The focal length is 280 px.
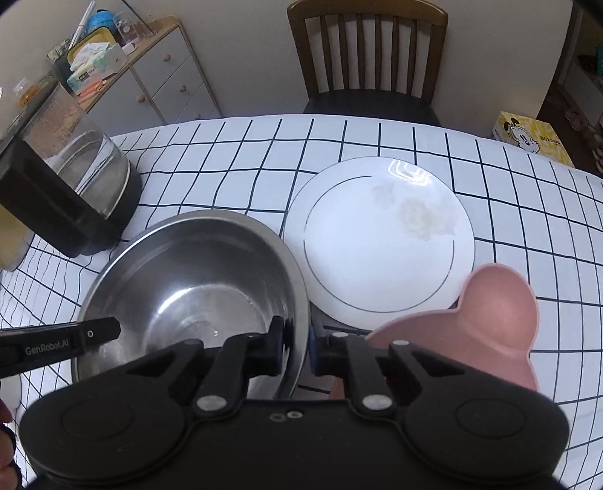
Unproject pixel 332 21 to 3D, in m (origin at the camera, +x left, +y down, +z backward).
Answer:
(-0.106, -0.677, -0.591)

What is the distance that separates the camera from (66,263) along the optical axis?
0.27 m

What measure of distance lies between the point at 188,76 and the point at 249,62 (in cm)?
21.5

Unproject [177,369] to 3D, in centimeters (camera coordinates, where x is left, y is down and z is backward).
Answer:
(3.3, 3.2, -6.9)

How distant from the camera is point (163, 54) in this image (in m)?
0.62

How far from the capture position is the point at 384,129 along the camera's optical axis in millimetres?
269

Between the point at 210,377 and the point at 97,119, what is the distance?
0.70m

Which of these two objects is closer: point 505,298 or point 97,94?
point 505,298

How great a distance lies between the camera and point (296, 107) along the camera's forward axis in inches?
37.52

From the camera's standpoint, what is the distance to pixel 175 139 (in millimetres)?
322

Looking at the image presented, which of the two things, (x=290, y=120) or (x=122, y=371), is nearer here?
(x=122, y=371)

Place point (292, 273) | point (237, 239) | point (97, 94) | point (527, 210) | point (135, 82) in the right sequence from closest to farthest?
point (292, 273)
point (237, 239)
point (527, 210)
point (97, 94)
point (135, 82)

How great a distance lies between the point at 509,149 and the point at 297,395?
33.5cm

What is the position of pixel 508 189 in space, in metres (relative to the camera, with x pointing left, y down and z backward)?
(-0.215, -0.068, -0.217)

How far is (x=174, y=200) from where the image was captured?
0.903 feet

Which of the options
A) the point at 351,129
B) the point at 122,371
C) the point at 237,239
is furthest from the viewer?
the point at 351,129

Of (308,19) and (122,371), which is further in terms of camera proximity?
(308,19)

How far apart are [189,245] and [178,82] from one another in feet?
2.71

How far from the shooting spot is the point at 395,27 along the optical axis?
1.864ft

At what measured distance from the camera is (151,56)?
22.67 inches

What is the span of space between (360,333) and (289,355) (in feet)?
0.28

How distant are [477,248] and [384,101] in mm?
722

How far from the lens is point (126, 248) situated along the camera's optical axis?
0.614ft
